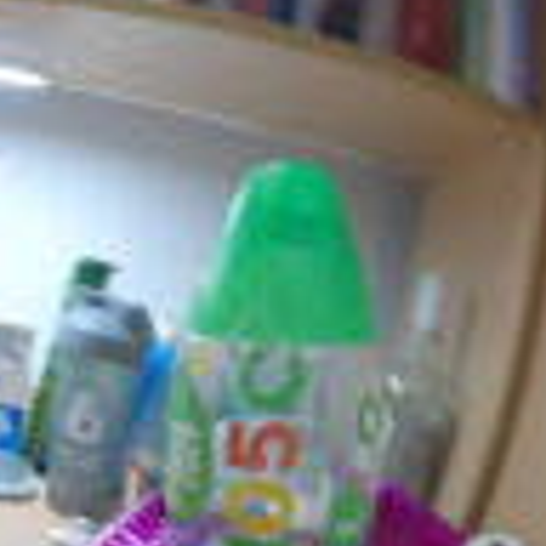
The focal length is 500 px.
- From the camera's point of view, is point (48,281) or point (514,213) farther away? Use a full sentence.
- Between point (48,281) and point (514,213), the one that lies farther from the camera is point (48,281).
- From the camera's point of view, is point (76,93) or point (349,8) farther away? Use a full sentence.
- Between point (76,93) and point (349,8), the one that lies farther from the camera is point (76,93).
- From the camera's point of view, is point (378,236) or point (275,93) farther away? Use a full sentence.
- Between point (378,236) and point (275,93), the one that lies farther from the camera is point (378,236).
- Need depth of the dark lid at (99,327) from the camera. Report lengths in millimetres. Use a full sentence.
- The scene depth at the dark lid at (99,327) is 413 millimeters.
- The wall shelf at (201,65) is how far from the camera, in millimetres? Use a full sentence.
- The range from the camera to the wall shelf at (201,65) is 435 millimeters.
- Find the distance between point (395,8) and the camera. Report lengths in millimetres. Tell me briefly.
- The camera is separated from point (395,8) by 390 millimeters.
